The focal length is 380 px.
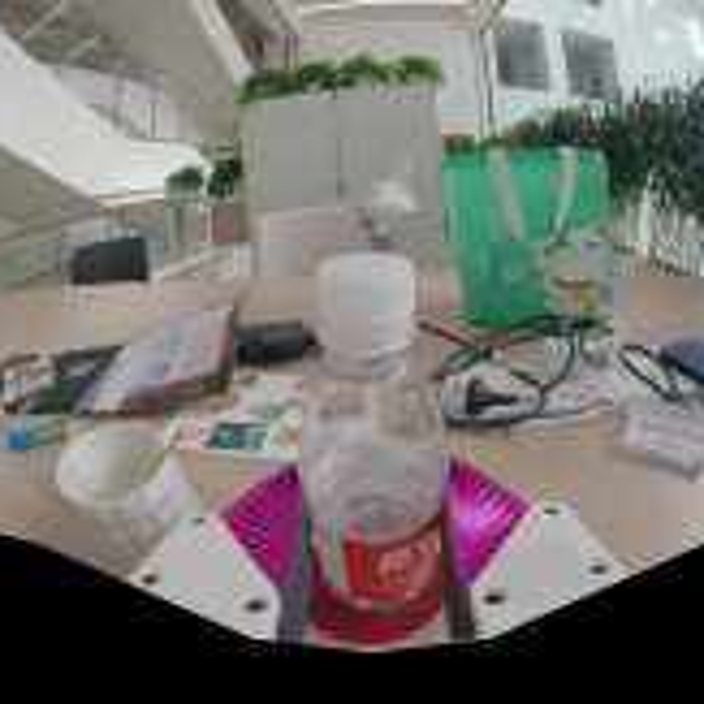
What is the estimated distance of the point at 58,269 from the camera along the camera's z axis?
3.14 metres

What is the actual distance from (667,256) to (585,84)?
14.582ft

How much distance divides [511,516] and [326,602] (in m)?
0.12

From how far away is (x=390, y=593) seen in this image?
5.25 inches

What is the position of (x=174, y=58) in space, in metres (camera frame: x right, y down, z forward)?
(-2.786, -4.249, 3.839)

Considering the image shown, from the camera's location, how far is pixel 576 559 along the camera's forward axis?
0.222 ft

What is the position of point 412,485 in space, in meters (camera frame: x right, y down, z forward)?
(0.017, 0.039, 0.105)

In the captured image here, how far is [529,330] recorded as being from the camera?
45.0 cm

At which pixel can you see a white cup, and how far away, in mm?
[123,485], 199 mm

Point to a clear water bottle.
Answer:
[377, 468]

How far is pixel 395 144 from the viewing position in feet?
8.10

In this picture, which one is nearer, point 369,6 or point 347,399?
point 347,399

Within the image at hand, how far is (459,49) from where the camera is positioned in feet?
16.33

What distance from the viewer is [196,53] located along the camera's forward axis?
3.91m

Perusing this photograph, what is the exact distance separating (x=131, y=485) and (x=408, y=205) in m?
0.46

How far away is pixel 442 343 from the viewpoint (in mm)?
455

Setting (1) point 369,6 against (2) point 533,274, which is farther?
(1) point 369,6

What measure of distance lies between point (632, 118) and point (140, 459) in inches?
141.29

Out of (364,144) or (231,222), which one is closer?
(364,144)

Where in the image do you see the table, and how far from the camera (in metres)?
(580,477), 0.220 metres
